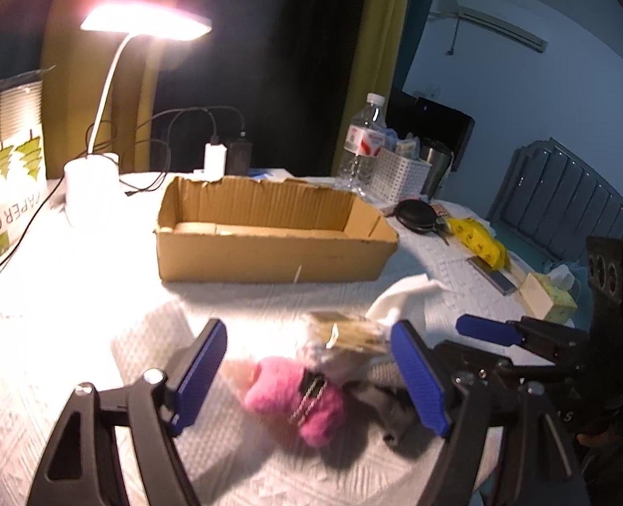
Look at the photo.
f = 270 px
Question: I want to know how far the surface at (x=472, y=103) is from the camera. In inches, please. Answer in a sentence.
Answer: Measured from the camera, the surface at (x=472, y=103) is 62.5 inches away.

Question: Of the surface at (x=499, y=111) and the surface at (x=224, y=270), which has the smaller depth? Answer in a sentence.
Answer: Comparing how far the surface at (x=499, y=111) and the surface at (x=224, y=270) are from the camera, the nearer is the surface at (x=224, y=270).

Question: Compute the depth of the surface at (x=337, y=435) in camera coordinates. In inches, please. Answer in a sentence.
Answer: In camera coordinates, the surface at (x=337, y=435) has a depth of 6.4 inches.

Question: What's the distance to the surface at (x=326, y=140) from the camera position? In inches, please. Answer in a sentence.
Answer: Relative to the camera, the surface at (x=326, y=140) sits at a depth of 43.2 inches.

Question: Say how far the surface at (x=499, y=111) is from the surface at (x=282, y=261). In inches, please. Answer in a sentence.
Answer: distance from the surface at (x=499, y=111) to the surface at (x=282, y=261) is roughly 88.1 inches

